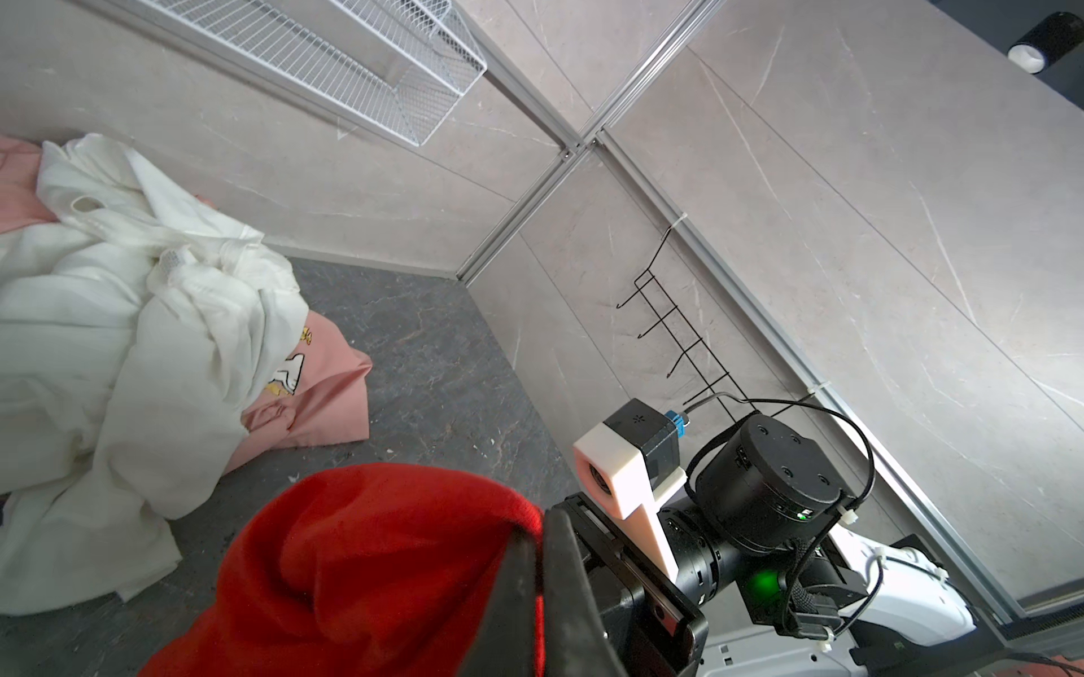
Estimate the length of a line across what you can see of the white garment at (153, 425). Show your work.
Real size: about 36.0 cm
Endpoints: (153, 166), (153, 581)
Size in pixels = 581 - 166 = 415 px
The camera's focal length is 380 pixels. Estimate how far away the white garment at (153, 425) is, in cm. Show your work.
Depth = focal length * real size / size in pixels = 380 * 36.0 / 415 = 33.0 cm
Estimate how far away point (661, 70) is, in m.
0.780
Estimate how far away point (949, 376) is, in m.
0.567
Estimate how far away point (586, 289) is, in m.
0.859
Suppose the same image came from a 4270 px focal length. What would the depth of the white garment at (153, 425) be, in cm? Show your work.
Depth = focal length * real size / size in pixels = 4270 * 36.0 / 415 = 370.4 cm
